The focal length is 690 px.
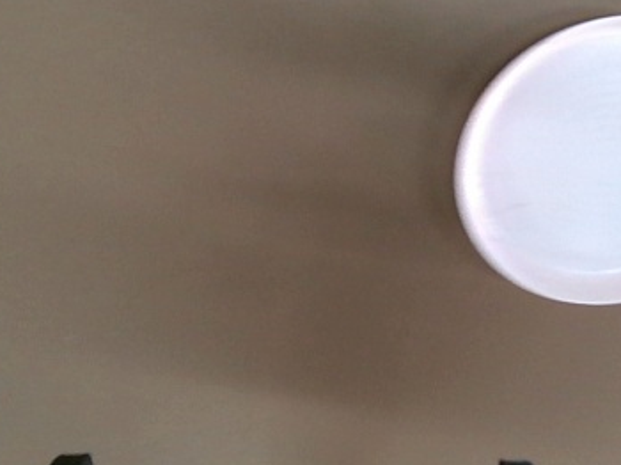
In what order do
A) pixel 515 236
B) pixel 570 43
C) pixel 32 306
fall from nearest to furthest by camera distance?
pixel 570 43 → pixel 515 236 → pixel 32 306

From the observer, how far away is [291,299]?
0.485 metres

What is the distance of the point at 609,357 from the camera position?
18.76 inches

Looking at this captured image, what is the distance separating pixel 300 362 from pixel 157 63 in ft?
0.764

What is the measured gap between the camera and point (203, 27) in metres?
0.413

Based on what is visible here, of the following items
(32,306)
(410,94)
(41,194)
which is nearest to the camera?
(410,94)

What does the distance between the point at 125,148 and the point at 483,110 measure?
22.8 centimetres

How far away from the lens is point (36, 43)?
428mm

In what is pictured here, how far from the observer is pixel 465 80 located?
40.8 cm

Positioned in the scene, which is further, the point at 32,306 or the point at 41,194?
the point at 32,306

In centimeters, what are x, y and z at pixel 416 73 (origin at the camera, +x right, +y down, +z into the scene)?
(6.4, -9.5, 41.0)

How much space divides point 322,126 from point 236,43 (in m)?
0.072

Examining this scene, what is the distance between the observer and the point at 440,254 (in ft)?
1.503

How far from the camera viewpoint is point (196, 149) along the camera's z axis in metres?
0.446

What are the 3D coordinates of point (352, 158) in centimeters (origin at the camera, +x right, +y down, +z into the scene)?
(2.7, -4.7, 43.7)

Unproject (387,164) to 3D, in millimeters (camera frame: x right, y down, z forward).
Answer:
(49, -43, 436)

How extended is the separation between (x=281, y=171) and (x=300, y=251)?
0.058 meters

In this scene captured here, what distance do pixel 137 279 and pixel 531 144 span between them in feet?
0.927

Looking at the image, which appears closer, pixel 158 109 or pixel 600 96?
pixel 600 96

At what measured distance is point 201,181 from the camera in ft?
1.494

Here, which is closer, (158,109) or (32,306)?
(158,109)

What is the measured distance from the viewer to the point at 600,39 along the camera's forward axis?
0.384 meters

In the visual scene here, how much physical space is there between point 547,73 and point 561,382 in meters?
0.227
